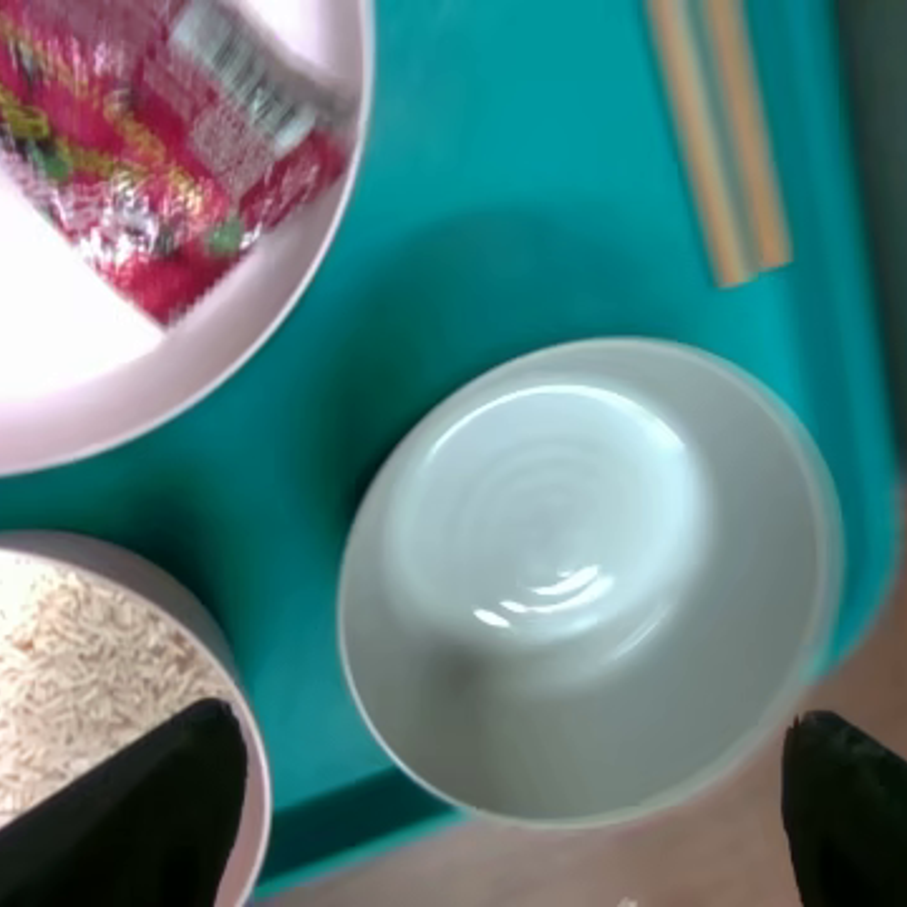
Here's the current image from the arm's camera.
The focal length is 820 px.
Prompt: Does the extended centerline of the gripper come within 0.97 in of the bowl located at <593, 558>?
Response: no

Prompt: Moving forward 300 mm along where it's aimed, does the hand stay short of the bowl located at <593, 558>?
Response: no

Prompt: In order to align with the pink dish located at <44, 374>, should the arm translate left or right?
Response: left

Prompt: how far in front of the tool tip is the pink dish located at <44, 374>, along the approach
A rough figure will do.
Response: 11 cm

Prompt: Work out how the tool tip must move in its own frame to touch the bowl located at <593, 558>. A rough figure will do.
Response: right 2 cm, then down 6 cm, then forward 13 cm

